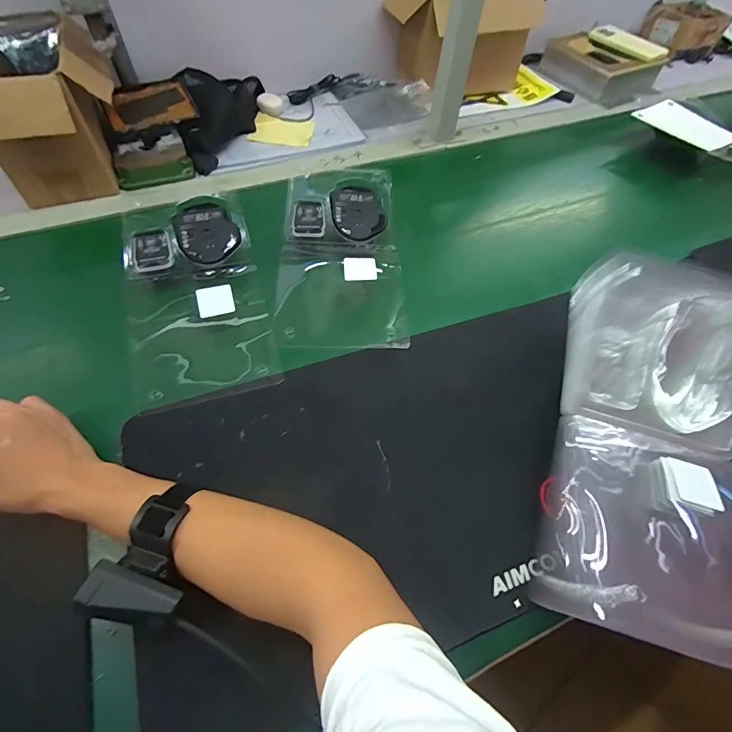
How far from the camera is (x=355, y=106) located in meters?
0.781

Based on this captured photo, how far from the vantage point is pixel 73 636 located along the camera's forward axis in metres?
0.335

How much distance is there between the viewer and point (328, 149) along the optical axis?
2.402 ft

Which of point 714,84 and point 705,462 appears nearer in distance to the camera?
point 705,462

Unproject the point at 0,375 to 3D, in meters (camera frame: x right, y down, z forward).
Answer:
(-0.447, 0.011, 0.499)

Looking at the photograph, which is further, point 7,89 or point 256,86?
point 256,86

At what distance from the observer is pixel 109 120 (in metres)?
0.644

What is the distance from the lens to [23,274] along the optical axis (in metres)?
0.584

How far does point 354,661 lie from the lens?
22.6cm

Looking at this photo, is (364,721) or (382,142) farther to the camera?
(382,142)

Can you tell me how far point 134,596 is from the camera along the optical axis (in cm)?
29.8

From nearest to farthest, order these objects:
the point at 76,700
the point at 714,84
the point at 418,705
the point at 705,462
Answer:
the point at 418,705 → the point at 76,700 → the point at 705,462 → the point at 714,84

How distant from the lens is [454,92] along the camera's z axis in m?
0.695

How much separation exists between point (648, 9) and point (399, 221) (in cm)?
95.3

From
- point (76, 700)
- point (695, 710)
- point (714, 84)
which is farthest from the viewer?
point (714, 84)

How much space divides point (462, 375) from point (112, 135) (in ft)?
2.162

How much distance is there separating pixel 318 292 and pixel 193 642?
1.238 ft

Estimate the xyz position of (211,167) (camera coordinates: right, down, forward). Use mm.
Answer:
(-258, -331, 678)

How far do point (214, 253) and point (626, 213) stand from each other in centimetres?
68.4

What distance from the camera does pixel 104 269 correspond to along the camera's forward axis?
56.4 cm

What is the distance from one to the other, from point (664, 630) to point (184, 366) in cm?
51.4

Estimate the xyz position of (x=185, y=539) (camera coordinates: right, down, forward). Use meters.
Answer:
(-0.141, 0.135, 0.317)

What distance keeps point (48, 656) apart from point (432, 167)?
789 millimetres
